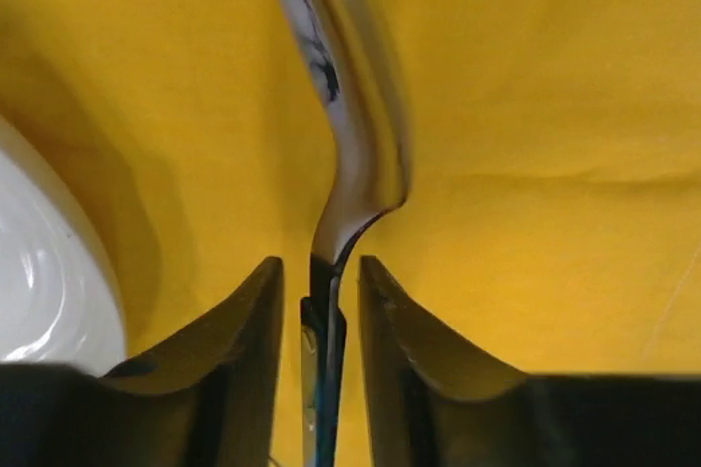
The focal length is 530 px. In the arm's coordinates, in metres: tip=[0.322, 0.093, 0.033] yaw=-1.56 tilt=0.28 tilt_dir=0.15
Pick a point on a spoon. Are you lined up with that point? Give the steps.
Spoon: pixel (337, 30)
Spot straight below the gripper: (319, 265)
Gap right in the picture: about 0.003 m
Gap up in the picture: about 0.067 m
Picture right, in the arm's axes = (cos(yaw), sin(yaw)) = (cos(-1.56), sin(-1.56)) = (0.011, -1.000)
Picture up, in the arm's axes = (-sin(yaw), cos(yaw)) = (1.000, 0.011)
Move = gap right * picture right + gap up * picture up = 0.003 * (0.011, -1.000) + 0.067 * (1.000, 0.011) = (0.067, -0.002) m
Target = tip + move = (0.322, 0.093) + (0.067, -0.002) = (0.389, 0.091) m
Length of the move = sqrt(0.067^2 + (-0.002)^2) = 0.067 m
Lined up (within 0.02 m)? 0.067 >= 0.02, so no
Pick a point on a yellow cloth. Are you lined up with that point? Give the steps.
Yellow cloth: pixel (575, 10)
Spot straight below the gripper: (319, 265)
Gap right in the picture: about 0.057 m
Gap up in the picture: about 0.069 m
Picture right, in the arm's axes = (cos(yaw), sin(yaw)) = (cos(-1.56), sin(-1.56)) = (0.011, -1.000)
Picture up, in the arm's axes = (-sin(yaw), cos(yaw)) = (1.000, 0.011)
Move = gap right * picture right + gap up * picture up = 0.057 * (0.011, -1.000) + 0.069 * (1.000, 0.011) = (0.070, -0.056) m
Target = tip + move = (0.322, 0.093) + (0.070, -0.056) = (0.392, 0.037) m
Length of the move = sqrt(0.070^2 + (-0.056)^2) = 0.090 m
Lined up (within 0.02 m)? 0.090 >= 0.02, so no
